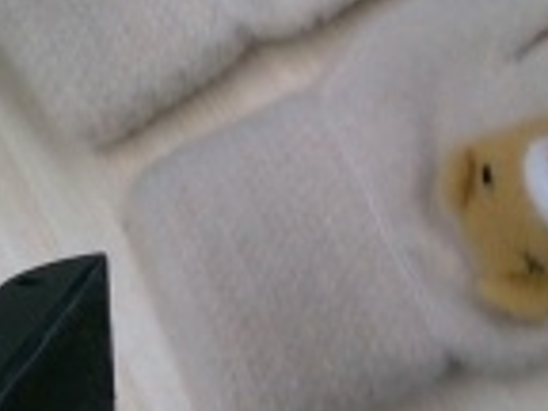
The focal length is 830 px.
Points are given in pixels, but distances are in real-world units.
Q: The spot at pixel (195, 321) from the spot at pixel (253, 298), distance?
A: approx. 1.3 cm
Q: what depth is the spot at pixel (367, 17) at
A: approx. 22.2 cm
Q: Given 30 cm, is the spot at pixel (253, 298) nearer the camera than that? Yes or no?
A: yes
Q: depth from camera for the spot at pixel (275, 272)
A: approx. 18.2 cm
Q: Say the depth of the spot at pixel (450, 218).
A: approx. 18.5 cm
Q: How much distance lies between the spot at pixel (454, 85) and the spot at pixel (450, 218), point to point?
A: approx. 3.4 cm
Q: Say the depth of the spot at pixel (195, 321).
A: approx. 18.0 cm
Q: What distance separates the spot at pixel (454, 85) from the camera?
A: approx. 19.7 cm
